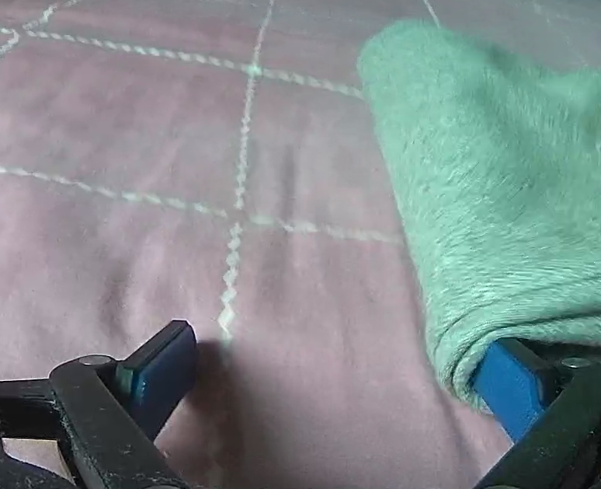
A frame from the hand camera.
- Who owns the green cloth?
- The photo can't tell me who owns it.
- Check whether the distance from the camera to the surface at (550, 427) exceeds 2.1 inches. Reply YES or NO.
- YES
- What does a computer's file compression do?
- It encodes data so that files take up less storage space.
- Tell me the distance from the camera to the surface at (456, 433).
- 6.2 inches
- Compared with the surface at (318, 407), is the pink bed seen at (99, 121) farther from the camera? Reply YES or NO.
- YES
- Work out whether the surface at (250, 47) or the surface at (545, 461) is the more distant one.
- the surface at (250, 47)
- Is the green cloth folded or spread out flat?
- Folded
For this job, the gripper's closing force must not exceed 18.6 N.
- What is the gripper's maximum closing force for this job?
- 18.6 N
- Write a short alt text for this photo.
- Robot gripper beside a green cloth on pink fabric
